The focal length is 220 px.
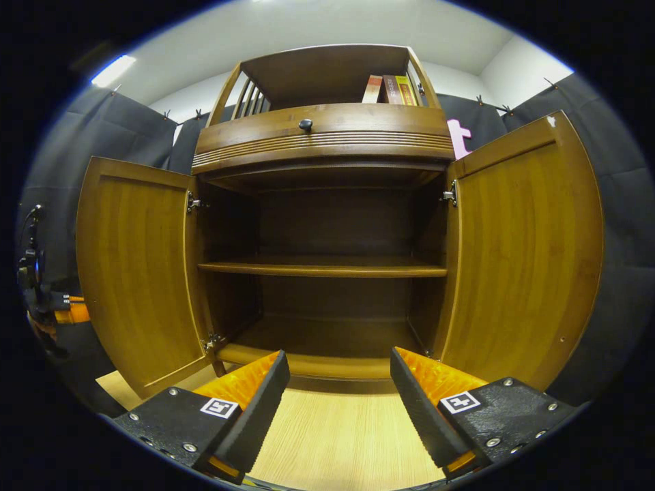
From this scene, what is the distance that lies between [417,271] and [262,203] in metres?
0.658

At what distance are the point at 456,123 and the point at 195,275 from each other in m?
1.327

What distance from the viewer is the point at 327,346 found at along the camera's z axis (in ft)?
1.938

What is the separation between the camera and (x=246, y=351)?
52.2 centimetres

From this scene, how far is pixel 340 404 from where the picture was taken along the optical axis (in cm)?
40.8

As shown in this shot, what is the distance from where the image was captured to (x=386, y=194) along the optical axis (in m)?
0.761

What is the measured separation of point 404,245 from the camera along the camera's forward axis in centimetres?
75.6

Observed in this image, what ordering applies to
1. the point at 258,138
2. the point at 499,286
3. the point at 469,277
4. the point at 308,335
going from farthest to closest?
the point at 308,335
the point at 258,138
the point at 469,277
the point at 499,286

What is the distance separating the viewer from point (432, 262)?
0.489 metres

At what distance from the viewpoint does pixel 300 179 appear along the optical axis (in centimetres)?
54.4

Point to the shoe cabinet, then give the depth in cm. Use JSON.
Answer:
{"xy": [329, 225], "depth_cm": 79.5}

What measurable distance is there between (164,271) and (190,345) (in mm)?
218

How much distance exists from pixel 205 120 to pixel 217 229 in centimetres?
112.7

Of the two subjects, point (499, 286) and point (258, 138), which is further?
point (258, 138)

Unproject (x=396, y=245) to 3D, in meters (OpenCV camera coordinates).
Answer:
(0.248, -0.002, 0.761)

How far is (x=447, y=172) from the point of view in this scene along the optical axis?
0.367 meters

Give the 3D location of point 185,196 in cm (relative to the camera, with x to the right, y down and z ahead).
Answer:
(-33.4, -13.4, 42.4)

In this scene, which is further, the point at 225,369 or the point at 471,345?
the point at 225,369
